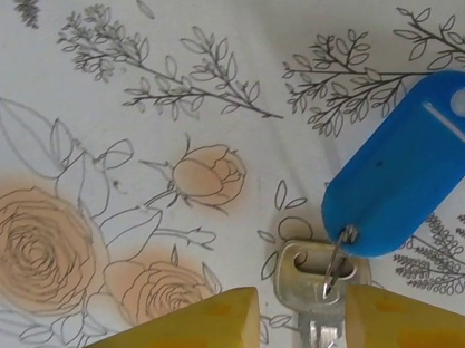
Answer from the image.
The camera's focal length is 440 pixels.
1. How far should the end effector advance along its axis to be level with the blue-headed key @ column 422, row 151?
18 millimeters more.
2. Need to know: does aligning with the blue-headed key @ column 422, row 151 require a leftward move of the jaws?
no
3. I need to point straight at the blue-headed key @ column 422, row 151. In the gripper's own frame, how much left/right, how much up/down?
It's 27 millimeters right and 28 millimeters up.
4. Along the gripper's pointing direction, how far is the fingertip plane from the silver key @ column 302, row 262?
Roughly 19 millimeters ahead of the tips.
